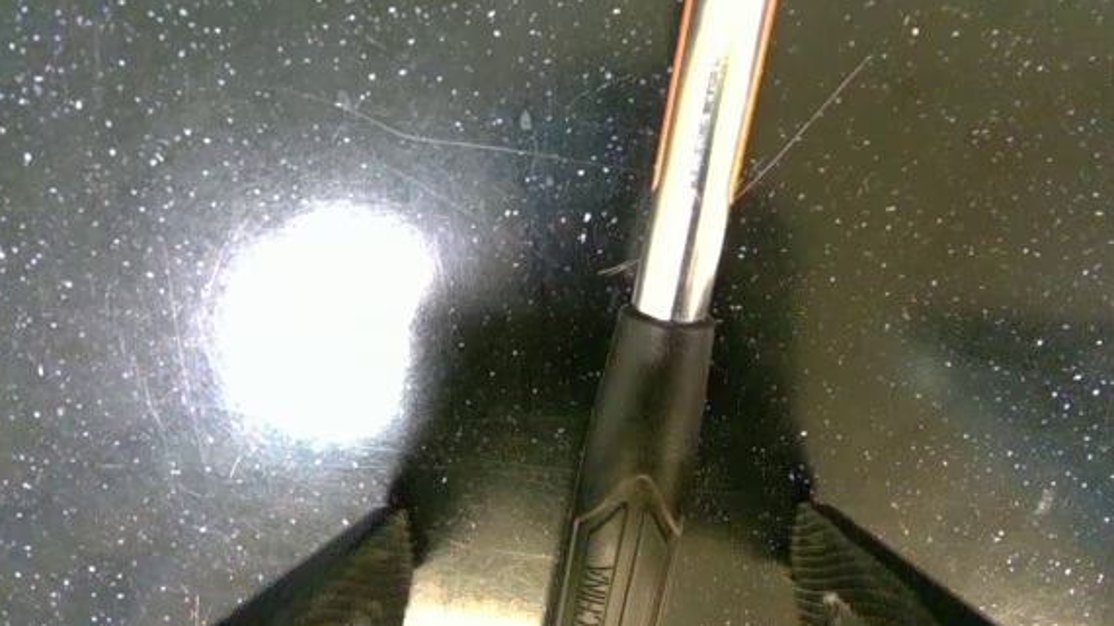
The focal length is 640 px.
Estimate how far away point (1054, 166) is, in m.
0.09
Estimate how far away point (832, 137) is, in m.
0.09
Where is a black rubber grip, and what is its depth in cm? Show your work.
Pixel: (640, 441)
Endpoints: (579, 483), (684, 504)
Size in pixels = sqrt((684 - 579)^2 + (504 - 483)^2) = 107 px
Physical size: about 1.5 cm
Depth = focal length * physical size / size in pixels = 640 * 1.5 / 107 = 9.0 cm
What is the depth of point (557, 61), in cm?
8.3
